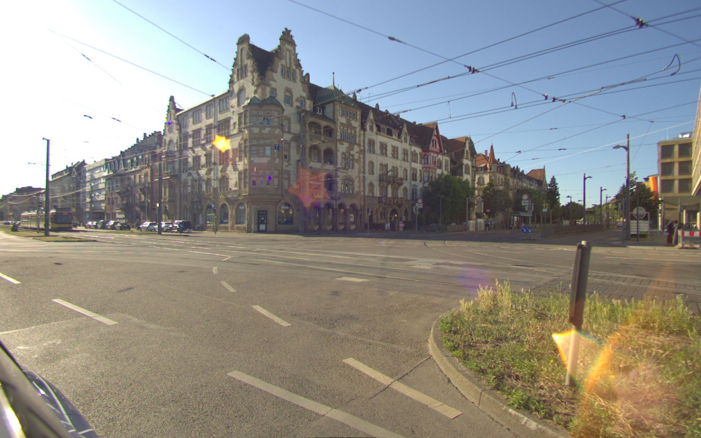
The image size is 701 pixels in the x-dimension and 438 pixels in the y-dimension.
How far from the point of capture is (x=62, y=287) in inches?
337

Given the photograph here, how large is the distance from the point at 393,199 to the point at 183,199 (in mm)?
35067

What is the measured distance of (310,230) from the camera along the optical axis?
163 feet

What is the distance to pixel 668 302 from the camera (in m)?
6.82

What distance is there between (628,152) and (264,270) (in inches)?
1364

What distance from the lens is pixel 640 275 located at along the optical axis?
1055 cm

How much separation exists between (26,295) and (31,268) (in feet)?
19.6

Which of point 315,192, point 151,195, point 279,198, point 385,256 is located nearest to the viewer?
point 385,256

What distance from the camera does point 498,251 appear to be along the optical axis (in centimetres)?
1927

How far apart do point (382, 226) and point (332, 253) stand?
38116 millimetres

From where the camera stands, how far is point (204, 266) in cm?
1214

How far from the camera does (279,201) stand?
44650mm

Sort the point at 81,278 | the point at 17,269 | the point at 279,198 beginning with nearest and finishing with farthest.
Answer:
1. the point at 81,278
2. the point at 17,269
3. the point at 279,198

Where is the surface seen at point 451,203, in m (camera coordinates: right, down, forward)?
(18.73, -2.46, 64.16)

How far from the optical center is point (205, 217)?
53.3m

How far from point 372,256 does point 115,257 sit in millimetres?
11133

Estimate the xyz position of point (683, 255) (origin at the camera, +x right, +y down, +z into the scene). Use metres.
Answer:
(15.98, 1.74, 17.20)

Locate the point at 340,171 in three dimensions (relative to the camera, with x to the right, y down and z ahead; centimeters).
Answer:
(-69, -632, 5108)

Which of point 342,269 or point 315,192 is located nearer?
point 342,269

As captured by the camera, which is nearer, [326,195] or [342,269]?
[342,269]

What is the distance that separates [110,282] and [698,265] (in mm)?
18432

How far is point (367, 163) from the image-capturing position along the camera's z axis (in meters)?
59.0

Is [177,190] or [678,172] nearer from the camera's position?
[177,190]
